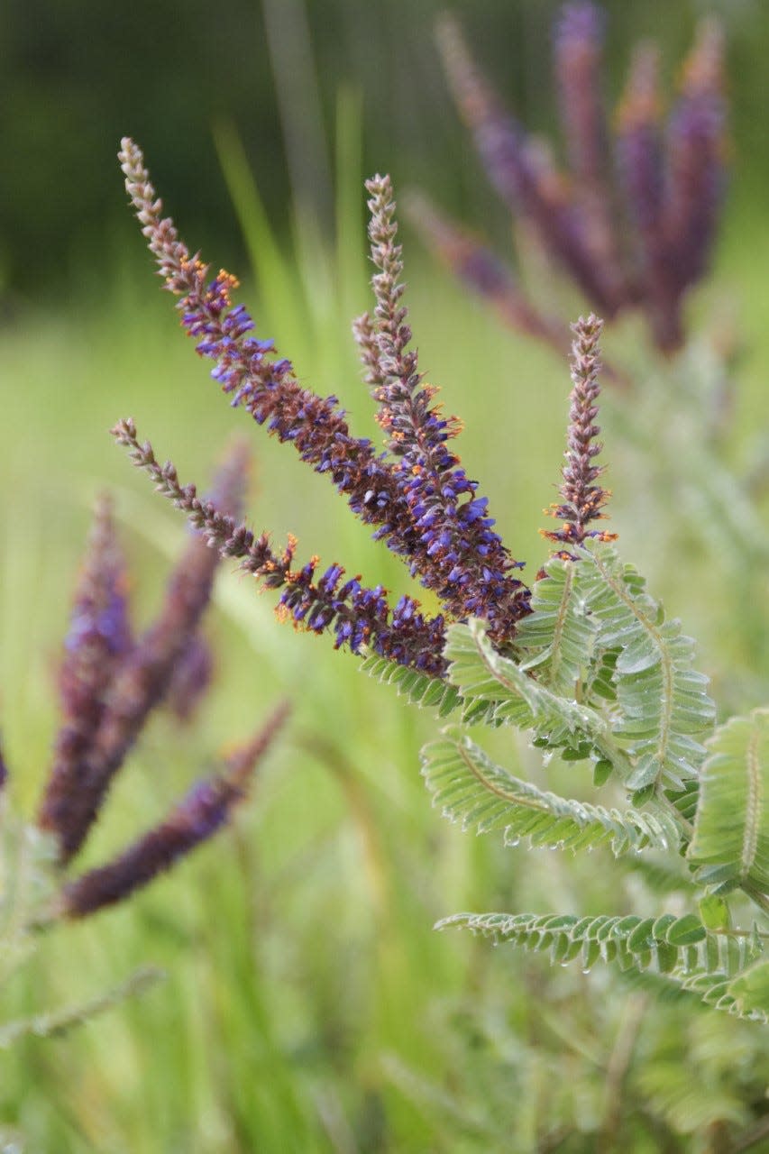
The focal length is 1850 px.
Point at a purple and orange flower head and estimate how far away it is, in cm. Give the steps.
Position in the image: (359, 472)
Opposite edges: (128, 140), (498, 643)
Size in the image = √((498 - 128)² + (643 - 140)²) = 624 px
Real size ≈ 12.0 cm
Depth = focal length × real size / size in the image = 1850 × 12.0 / 624 = 35.6 cm
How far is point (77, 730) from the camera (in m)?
0.486
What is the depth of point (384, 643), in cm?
35.8
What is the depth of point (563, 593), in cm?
35.1
